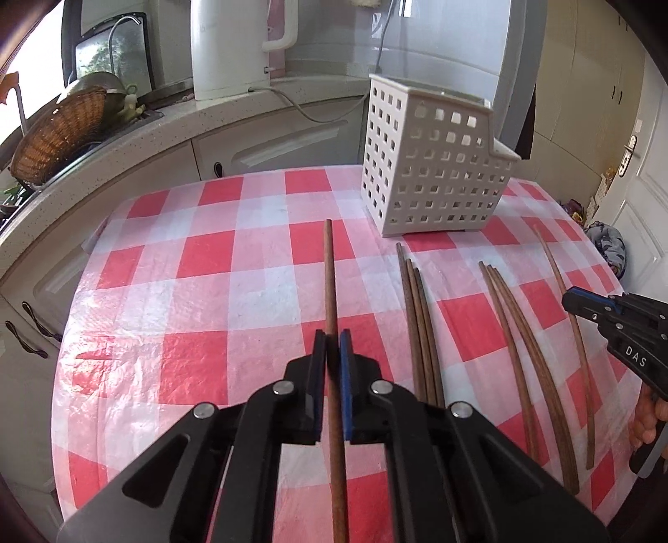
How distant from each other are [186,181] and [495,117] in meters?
0.651

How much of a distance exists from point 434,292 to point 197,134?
38.8 centimetres

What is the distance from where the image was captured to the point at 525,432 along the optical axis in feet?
0.421

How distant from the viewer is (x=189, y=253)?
23.0cm

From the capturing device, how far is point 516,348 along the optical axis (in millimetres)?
173

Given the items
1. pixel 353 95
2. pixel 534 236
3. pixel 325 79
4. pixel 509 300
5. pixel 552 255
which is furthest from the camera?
pixel 353 95

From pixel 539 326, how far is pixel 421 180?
0.609 ft

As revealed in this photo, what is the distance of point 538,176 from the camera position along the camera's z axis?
5.093 feet

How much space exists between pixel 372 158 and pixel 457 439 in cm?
24.3

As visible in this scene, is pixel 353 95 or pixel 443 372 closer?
pixel 443 372

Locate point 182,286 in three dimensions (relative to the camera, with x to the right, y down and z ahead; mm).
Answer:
(-135, 10, 203)

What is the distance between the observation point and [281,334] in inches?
7.21

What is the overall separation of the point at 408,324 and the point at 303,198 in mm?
190

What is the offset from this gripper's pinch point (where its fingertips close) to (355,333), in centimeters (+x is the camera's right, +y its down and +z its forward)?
(1.7, 0.9, 5.6)

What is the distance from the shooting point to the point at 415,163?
0.191 metres

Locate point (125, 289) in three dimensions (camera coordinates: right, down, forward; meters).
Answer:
(-0.208, 0.015, 0.195)

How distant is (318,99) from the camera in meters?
0.434

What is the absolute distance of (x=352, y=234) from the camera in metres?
0.256

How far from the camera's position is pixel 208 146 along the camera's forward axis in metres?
0.364

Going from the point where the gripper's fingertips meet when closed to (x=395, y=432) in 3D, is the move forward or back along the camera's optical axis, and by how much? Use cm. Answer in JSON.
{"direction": "back", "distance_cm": 7.2}

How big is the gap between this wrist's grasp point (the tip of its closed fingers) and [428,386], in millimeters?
82

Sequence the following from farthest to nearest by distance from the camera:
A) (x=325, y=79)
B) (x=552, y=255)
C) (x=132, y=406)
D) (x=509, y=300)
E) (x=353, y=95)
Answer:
1. (x=353, y=95)
2. (x=325, y=79)
3. (x=552, y=255)
4. (x=509, y=300)
5. (x=132, y=406)

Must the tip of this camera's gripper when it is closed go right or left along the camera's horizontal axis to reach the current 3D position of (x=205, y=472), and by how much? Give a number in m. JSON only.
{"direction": "left", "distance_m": 0.032}

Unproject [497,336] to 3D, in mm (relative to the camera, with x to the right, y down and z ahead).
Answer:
(142, 53, 186)

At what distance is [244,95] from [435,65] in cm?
40.5

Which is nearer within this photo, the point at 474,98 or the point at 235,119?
the point at 474,98
